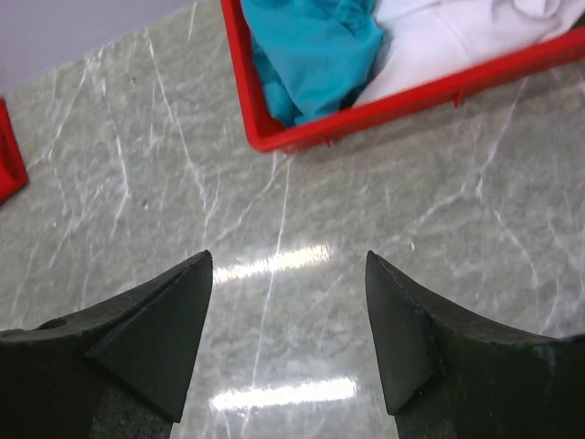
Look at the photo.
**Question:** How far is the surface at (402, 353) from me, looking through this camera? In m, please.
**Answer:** About 0.094m

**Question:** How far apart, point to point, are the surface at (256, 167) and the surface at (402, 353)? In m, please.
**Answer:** About 0.392m

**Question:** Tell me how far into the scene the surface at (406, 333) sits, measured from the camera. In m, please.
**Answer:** About 0.091m

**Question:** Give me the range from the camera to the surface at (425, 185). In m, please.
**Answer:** About 0.396m

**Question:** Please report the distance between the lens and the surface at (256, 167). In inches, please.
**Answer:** About 18.3in

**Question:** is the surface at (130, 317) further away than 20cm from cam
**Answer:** No

